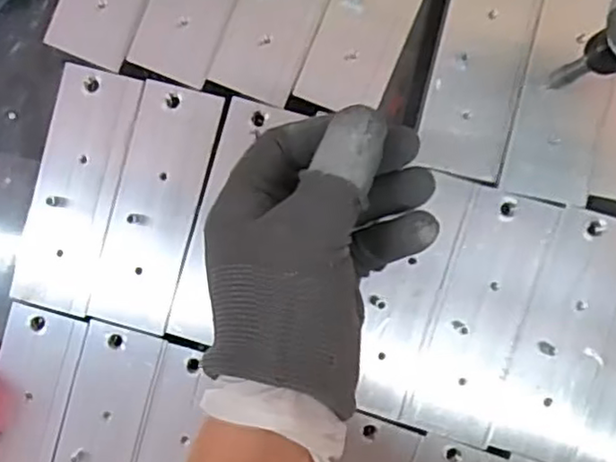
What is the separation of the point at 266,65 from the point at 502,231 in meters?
0.14

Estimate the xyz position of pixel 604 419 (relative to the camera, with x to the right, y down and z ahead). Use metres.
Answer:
(0.143, 0.093, 0.351)

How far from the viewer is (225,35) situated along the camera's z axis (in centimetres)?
33.4

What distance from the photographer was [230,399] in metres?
0.24

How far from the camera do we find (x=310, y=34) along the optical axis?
0.34m

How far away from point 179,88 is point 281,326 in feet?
0.49

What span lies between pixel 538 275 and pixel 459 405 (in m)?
0.07

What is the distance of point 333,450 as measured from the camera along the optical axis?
0.857ft

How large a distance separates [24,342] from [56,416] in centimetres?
4.2

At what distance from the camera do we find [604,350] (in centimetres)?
35.3

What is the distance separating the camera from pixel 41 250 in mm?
326

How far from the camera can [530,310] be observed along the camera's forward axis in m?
0.35

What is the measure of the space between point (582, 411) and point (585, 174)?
116 mm

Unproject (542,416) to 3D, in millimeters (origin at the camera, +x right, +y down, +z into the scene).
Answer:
(114, 92, 350)

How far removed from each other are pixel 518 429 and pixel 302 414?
152mm

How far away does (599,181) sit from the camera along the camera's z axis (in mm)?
354

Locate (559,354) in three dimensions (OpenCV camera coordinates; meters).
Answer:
(0.122, 0.062, 0.351)

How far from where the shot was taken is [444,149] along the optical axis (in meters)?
0.35
